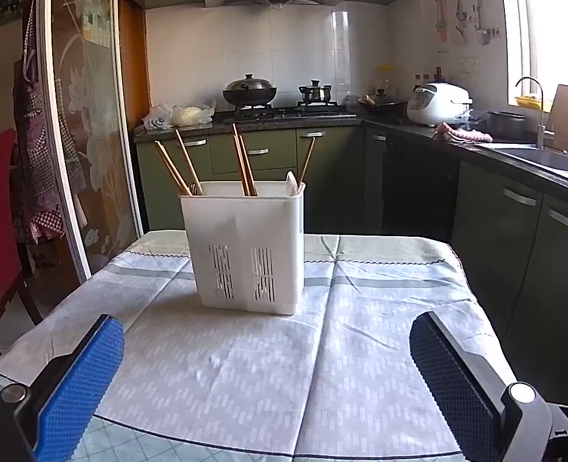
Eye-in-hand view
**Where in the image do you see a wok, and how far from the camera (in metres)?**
(250, 92), 1.88 metres

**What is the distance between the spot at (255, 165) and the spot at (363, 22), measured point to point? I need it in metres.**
Roughly 1.39 metres in a straight line.

